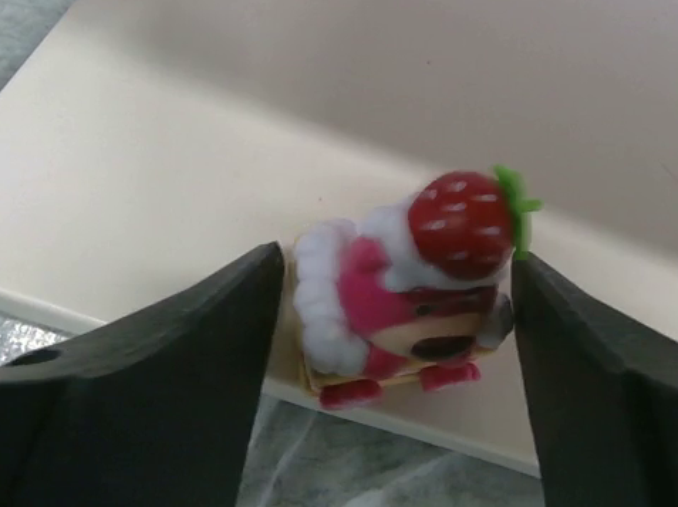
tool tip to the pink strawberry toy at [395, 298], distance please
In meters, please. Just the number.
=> 0.028
